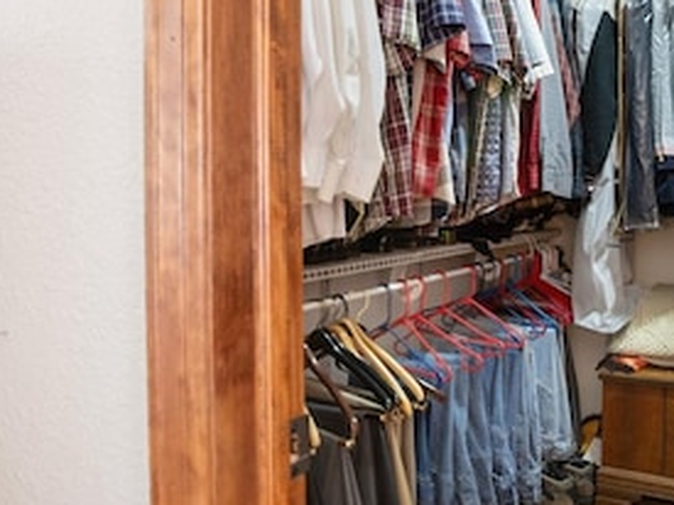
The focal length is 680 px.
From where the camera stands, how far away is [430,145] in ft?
5.01

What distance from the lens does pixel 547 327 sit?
2141mm

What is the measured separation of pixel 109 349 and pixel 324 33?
0.65 m

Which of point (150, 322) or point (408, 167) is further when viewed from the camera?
point (408, 167)

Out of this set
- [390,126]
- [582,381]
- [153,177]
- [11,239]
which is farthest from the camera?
[582,381]

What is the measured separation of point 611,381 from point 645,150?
0.82m

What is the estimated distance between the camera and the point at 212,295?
23.1 inches

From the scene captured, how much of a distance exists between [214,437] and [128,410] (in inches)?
4.0

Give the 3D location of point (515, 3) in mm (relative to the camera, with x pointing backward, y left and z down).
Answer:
(-1785, -500, -692)

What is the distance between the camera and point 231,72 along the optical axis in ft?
1.93

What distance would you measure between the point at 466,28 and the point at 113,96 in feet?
3.34

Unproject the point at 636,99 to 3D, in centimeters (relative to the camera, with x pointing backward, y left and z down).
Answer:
(-217, -104, -53)

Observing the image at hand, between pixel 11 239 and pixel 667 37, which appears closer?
pixel 11 239

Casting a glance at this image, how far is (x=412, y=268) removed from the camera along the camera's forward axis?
6.78 feet

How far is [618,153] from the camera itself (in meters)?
2.28

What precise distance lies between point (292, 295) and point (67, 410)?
24cm

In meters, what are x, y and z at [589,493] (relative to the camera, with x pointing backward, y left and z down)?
(-2.40, -0.92, 0.87)

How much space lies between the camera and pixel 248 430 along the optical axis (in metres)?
0.63

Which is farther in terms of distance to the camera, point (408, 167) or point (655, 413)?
point (655, 413)

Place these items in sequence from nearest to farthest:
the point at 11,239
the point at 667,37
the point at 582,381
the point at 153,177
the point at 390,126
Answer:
1. the point at 153,177
2. the point at 11,239
3. the point at 390,126
4. the point at 667,37
5. the point at 582,381

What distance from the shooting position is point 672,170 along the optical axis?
86.5 inches

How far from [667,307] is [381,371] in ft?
4.73

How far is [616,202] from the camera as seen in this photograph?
7.58 ft
